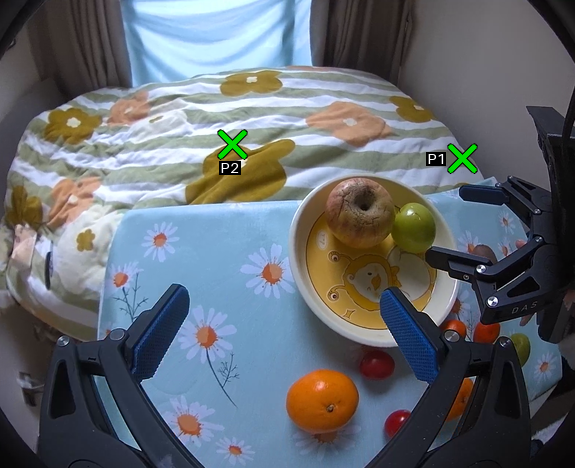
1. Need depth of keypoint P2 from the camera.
around 610 mm
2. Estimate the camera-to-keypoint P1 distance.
around 579 mm
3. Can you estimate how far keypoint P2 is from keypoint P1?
around 769 mm
